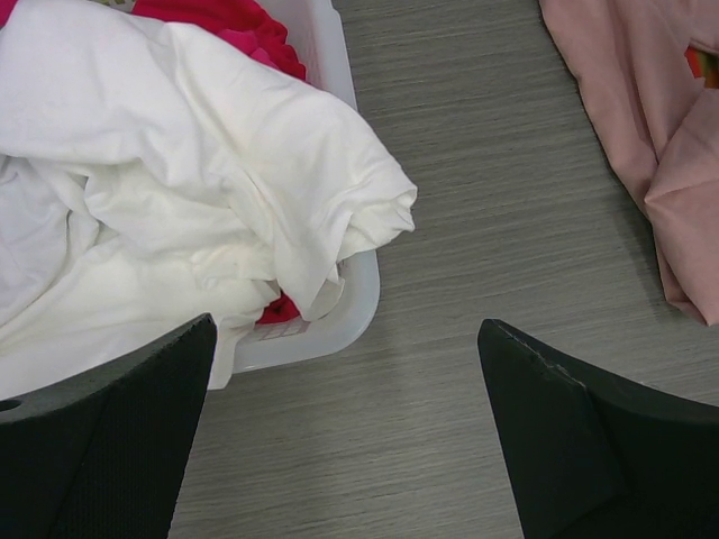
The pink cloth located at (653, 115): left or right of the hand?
right
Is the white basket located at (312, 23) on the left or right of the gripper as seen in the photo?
left
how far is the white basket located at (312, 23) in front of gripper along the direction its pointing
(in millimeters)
207
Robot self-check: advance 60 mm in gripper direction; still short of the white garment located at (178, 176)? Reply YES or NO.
YES
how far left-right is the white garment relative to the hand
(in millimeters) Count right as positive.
-81
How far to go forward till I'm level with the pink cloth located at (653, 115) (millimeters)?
226
